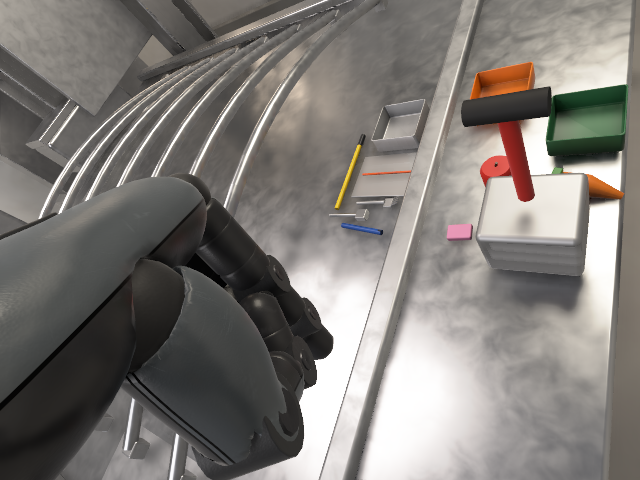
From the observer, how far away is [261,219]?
1.245 m

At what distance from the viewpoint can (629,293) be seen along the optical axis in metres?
1.226

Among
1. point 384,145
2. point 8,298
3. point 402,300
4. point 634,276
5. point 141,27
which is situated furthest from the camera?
point 141,27

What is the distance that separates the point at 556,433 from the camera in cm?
59.8

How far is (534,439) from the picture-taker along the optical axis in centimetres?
60.9

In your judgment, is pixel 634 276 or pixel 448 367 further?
pixel 634 276

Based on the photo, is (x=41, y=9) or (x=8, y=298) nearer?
(x=8, y=298)

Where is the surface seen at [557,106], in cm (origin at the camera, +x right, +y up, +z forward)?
(52.6, 29.6, 85.9)

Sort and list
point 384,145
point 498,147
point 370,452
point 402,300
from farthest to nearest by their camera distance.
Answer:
1. point 384,145
2. point 498,147
3. point 402,300
4. point 370,452

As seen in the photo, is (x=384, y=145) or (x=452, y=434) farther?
(x=384, y=145)

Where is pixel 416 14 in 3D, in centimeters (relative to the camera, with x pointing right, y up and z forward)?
(33.6, 78.5, 135.2)

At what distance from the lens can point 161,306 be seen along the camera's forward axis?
80 mm

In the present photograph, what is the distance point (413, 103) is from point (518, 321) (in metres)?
0.650

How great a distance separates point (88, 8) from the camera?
2272mm

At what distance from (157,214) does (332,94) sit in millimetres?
1386

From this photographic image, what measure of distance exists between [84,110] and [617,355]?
2796 millimetres

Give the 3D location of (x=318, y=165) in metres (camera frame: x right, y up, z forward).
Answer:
(-0.005, 0.236, 1.227)

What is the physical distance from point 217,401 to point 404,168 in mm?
993

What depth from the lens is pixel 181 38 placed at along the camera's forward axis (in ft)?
8.206

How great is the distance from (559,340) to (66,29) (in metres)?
2.749

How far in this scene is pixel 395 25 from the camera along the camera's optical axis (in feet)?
4.551

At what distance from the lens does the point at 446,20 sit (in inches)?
49.07

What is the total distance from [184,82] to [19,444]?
6.123ft
